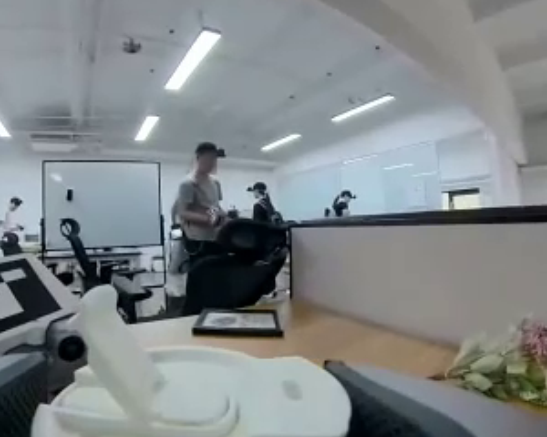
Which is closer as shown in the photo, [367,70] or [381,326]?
[381,326]

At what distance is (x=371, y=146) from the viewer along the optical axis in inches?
230.00

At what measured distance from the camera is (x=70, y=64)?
9.508 ft

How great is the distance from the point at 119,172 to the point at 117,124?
3623 millimetres

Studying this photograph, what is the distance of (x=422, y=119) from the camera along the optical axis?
515.8 centimetres

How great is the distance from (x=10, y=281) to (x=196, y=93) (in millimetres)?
5766

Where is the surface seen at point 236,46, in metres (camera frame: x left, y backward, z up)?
(0.435, -3.897, 2.641)

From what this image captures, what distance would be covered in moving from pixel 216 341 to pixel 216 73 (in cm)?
495.5

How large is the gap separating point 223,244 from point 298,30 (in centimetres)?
399.2

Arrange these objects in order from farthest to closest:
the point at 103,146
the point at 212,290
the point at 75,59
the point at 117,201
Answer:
the point at 103,146 → the point at 75,59 → the point at 117,201 → the point at 212,290

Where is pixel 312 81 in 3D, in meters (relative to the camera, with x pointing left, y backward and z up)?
(-0.853, -5.273, 2.639)

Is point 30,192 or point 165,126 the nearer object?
point 30,192

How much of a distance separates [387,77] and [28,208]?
7.50m

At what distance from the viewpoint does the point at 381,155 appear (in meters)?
5.68

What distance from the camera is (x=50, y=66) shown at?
9.535ft

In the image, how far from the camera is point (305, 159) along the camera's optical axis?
6.78 metres

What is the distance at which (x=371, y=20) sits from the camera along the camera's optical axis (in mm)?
1548

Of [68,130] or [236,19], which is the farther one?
[68,130]

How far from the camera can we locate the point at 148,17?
2849 millimetres

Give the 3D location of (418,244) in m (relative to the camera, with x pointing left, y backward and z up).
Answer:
(-0.325, -0.622, -0.055)

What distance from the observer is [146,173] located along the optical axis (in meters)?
2.69

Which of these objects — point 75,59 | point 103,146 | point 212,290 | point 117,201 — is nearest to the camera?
point 212,290

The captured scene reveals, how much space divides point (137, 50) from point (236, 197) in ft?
14.19
